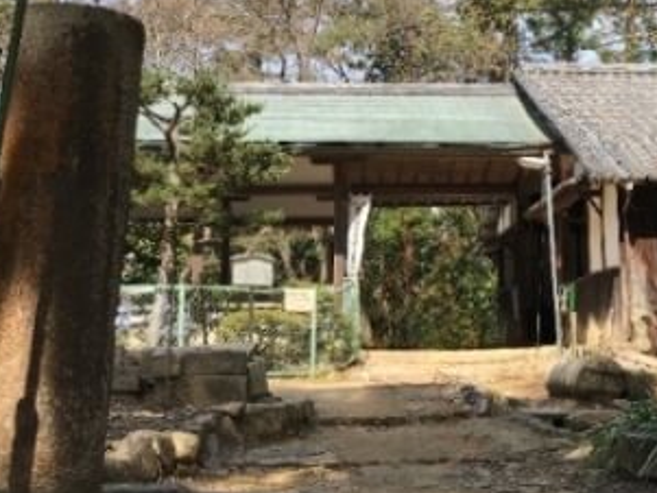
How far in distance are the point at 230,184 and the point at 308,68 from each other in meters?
13.0

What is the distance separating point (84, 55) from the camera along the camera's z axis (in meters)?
4.09

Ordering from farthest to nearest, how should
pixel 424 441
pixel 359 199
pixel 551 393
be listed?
pixel 359 199
pixel 551 393
pixel 424 441

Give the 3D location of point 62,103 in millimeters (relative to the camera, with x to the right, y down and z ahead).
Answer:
(-951, -519, 4047)

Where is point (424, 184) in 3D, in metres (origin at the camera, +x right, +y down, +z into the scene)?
(1.59, -1.03, 17.97)

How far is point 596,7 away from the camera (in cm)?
557

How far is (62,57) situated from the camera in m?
4.08

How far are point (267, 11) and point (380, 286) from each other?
806cm

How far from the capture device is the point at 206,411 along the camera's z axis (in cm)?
876

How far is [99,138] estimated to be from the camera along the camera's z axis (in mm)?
4068

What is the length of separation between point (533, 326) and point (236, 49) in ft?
32.9

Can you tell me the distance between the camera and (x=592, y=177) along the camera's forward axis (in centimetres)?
1411

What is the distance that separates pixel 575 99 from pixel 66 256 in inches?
553

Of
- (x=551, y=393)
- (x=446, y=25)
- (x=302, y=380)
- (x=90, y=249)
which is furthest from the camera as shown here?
(x=446, y=25)

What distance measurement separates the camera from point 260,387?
10078mm

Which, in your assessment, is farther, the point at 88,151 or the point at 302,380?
the point at 302,380

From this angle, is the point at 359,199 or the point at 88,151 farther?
the point at 359,199

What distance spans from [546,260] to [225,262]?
5.88 meters

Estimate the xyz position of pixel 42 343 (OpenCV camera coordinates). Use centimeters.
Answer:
(-98, 33, 396)

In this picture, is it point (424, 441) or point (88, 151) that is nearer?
point (88, 151)

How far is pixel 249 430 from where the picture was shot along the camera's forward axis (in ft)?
28.8

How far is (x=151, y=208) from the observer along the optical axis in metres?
14.5

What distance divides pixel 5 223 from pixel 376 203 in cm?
1455
